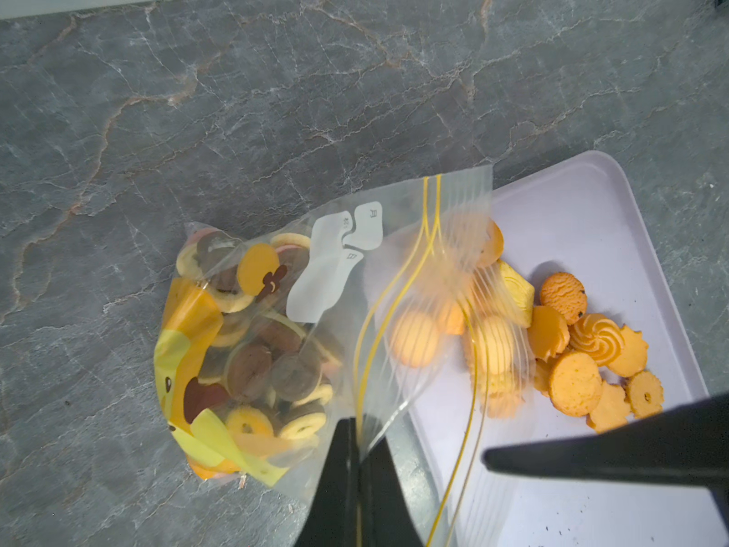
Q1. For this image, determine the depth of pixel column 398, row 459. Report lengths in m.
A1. That's 0.24m.

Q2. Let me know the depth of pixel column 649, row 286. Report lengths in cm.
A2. Depth: 30cm.

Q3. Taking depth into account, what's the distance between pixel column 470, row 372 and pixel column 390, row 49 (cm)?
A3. Approximately 26cm.

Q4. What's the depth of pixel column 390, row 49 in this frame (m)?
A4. Maybe 0.26m.

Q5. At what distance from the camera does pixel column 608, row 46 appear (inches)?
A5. I'd say 12in.

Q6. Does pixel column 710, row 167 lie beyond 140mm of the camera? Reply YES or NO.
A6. YES

